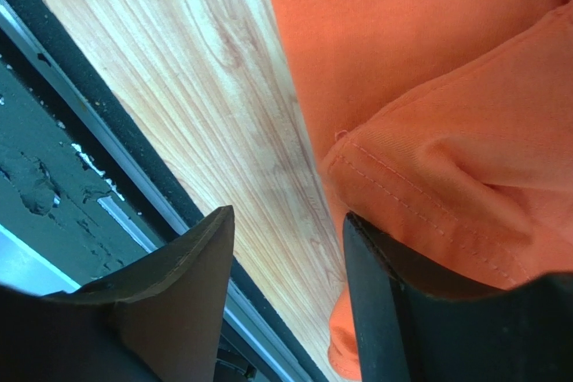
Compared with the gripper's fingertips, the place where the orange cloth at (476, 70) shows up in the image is higher.
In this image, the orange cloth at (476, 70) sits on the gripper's right.
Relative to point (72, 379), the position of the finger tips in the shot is higher.
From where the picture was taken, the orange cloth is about 10 cm away.
